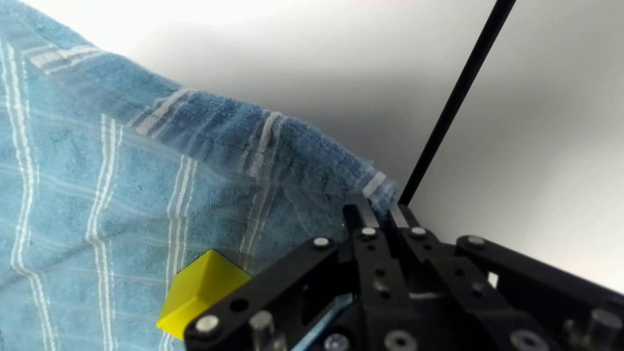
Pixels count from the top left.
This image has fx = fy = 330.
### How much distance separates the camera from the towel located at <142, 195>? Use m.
It's roughly 0.25 m from the lens.

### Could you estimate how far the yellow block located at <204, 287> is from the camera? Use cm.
Estimated at 26 cm.

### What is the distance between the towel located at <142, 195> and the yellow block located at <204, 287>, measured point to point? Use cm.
It's about 9 cm.

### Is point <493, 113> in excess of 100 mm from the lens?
yes

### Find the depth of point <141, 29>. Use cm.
I'd estimate 20 cm.

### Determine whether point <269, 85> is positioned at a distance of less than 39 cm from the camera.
yes

